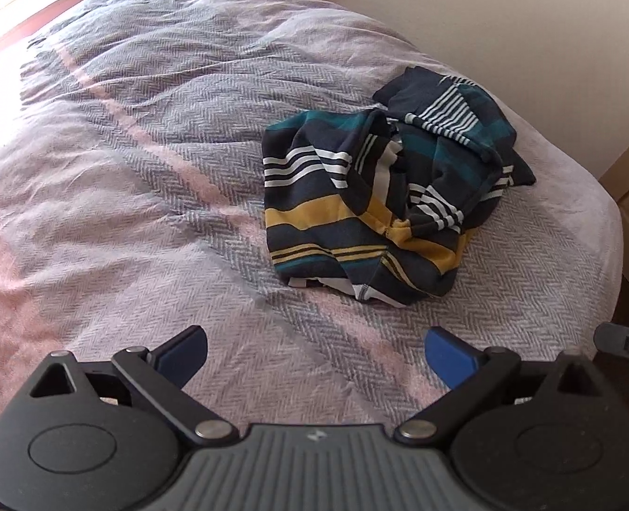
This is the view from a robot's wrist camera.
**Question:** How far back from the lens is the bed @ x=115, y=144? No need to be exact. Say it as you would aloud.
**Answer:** forty-five centimetres

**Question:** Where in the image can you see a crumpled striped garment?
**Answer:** x=387, y=200

